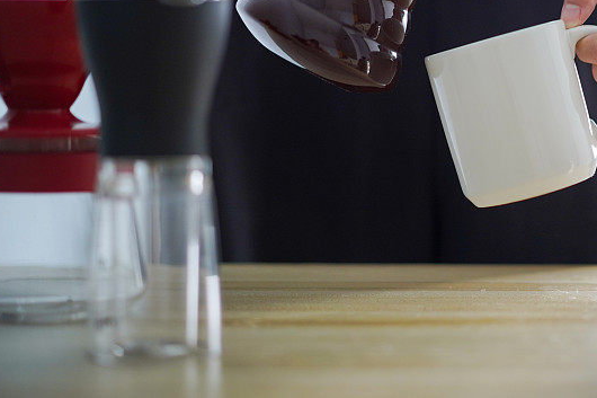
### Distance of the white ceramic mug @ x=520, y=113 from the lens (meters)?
0.842 m

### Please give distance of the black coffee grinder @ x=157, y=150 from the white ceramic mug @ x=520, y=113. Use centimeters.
23.8 cm

